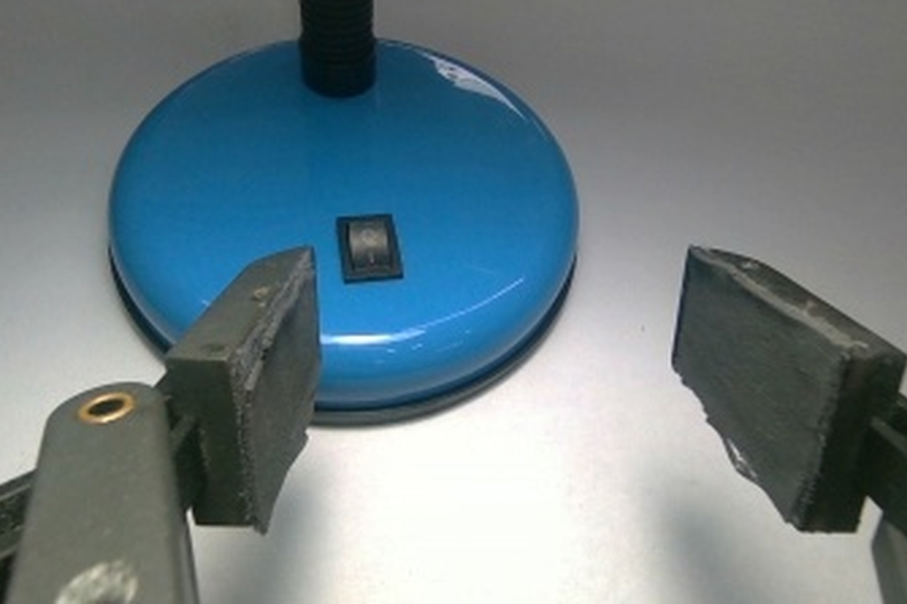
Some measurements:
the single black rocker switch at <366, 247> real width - 1.4 cm.
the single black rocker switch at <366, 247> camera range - 15.1 cm.
